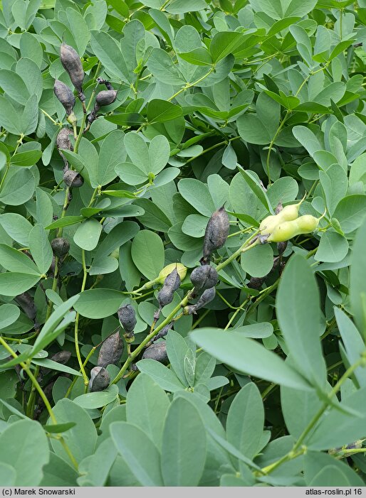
> How far is the black seed pod at <216, 232> to the dark inflated seed pod at <73, 68>? Tell me briefly.
Approximately 16.9 centimetres.
> Give an estimate of the distance between the green leaf at <301, 318> and point <132, 291>. Tell me briefly.
Roughly 22.0 centimetres.
> Where along the depth axis is the green leaf at <301, 318>, counting from the camera? Tell me briefly.
Around 39.8 centimetres.
> Estimate the distance that separates point <364, 201> and point <75, 38>. Tell me briefly.
Estimated: 27.4 centimetres.
> What depth does the camera see the black seed pod at <216, 232> at? Tell me briefly.
Looks like 53.2 centimetres.
